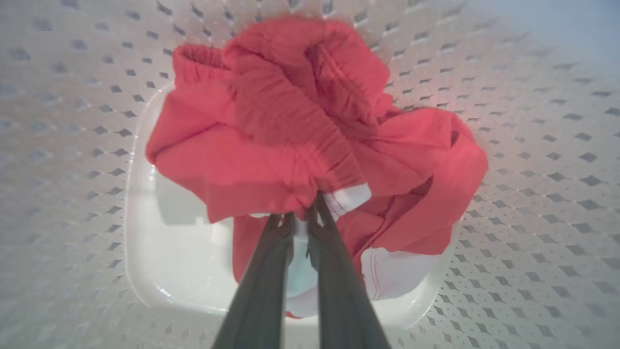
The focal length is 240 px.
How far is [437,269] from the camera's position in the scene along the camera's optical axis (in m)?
0.189

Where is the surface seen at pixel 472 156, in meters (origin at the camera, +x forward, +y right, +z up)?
(0.137, 0.096, 0.008)

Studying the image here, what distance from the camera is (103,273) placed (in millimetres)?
166

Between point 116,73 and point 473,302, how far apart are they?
0.263 m

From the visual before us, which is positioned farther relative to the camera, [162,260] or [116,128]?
[162,260]

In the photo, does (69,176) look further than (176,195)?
No

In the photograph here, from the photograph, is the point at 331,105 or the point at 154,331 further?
the point at 154,331

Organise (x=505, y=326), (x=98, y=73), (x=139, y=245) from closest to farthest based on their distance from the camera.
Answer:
1. (x=98, y=73)
2. (x=505, y=326)
3. (x=139, y=245)

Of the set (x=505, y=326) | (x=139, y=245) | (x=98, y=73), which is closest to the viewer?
(x=98, y=73)

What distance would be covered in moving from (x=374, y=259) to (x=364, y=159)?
69mm

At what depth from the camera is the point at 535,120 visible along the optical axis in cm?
10.7

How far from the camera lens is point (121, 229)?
17.2cm

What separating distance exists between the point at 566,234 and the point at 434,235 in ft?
0.224

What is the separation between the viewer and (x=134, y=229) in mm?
175

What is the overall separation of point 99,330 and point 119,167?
0.111 metres

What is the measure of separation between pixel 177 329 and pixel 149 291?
0.038 metres

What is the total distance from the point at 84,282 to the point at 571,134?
293 mm

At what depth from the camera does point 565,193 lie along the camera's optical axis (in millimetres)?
113

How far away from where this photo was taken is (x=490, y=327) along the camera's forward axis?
0.150 meters

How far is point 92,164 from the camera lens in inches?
5.61

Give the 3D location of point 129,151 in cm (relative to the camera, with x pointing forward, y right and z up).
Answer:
(15.9, -12.3, 1.2)

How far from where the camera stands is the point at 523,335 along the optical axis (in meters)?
0.131

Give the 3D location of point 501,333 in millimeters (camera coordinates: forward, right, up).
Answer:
(143, 123, -105)
